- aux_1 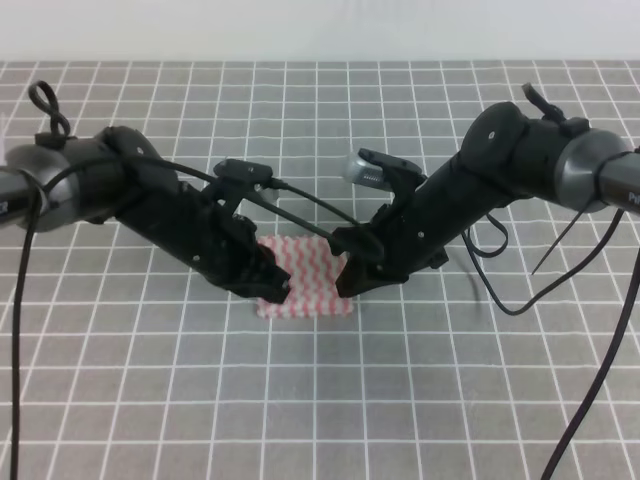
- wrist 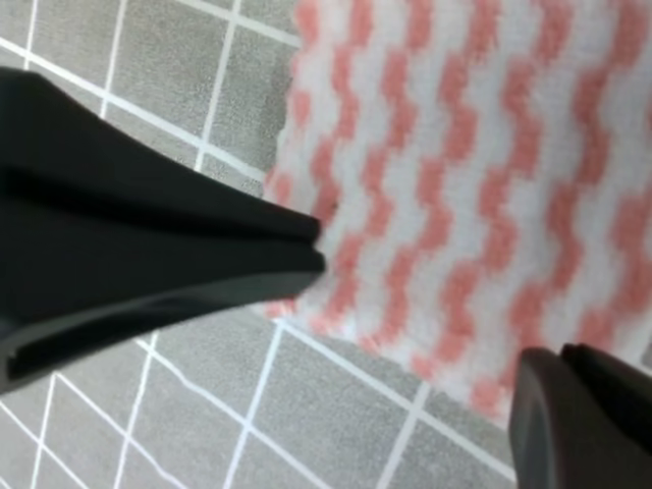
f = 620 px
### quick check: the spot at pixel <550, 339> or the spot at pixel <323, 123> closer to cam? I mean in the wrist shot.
spot at pixel <550, 339>

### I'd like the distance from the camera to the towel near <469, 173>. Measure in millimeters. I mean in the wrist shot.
145

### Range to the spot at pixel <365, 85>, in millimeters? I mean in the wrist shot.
157

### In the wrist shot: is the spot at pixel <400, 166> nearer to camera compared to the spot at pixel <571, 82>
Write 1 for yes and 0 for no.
0

